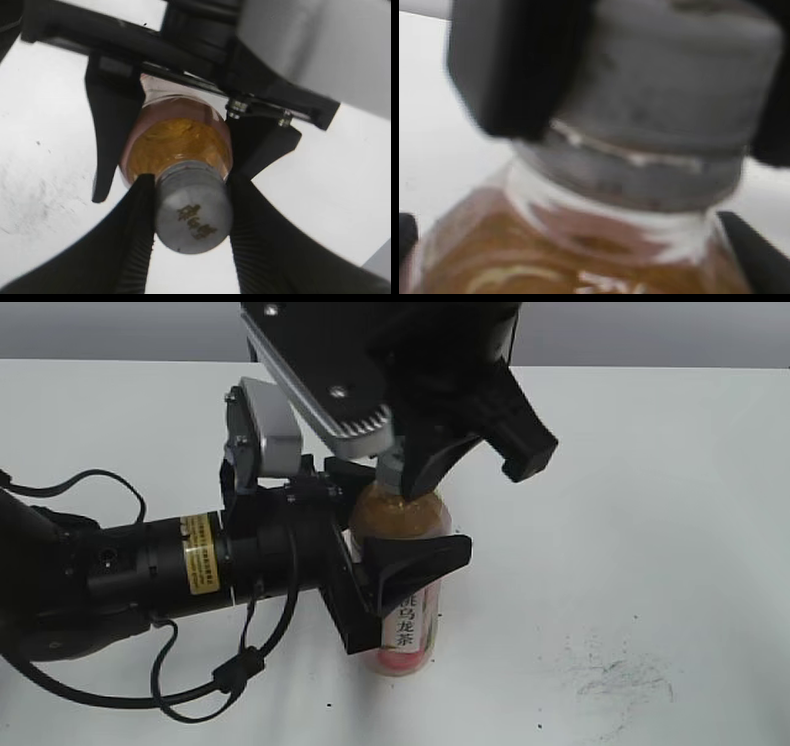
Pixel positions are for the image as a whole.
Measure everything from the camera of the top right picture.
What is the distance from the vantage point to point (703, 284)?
97mm

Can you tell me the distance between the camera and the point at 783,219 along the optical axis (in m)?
0.397

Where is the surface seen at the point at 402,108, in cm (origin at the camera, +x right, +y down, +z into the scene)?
(-16.2, -3.2, 46.6)

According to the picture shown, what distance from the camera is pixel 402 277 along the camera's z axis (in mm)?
97

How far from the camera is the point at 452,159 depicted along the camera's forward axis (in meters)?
0.409

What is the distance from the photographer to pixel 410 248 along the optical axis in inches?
4.18

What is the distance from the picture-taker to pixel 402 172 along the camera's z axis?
38.6 centimetres

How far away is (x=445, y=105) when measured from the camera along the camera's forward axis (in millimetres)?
479

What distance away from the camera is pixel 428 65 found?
1.798ft

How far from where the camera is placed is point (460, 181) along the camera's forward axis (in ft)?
1.265
